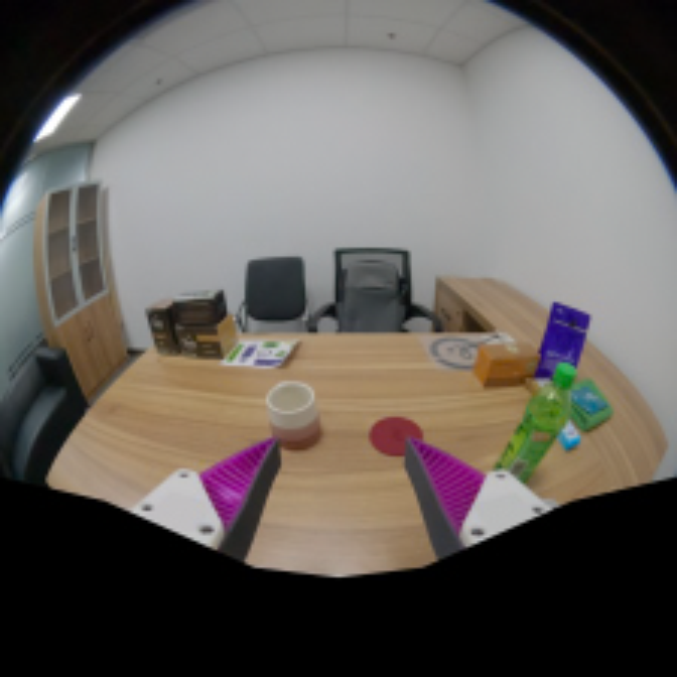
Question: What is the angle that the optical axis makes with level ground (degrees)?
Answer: 26

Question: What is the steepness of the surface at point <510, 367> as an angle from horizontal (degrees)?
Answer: 87

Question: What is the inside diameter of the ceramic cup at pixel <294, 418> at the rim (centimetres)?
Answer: 7

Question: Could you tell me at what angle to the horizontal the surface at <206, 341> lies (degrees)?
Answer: 90

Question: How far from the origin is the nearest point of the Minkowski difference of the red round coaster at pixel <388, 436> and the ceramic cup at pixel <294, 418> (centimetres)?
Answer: 8

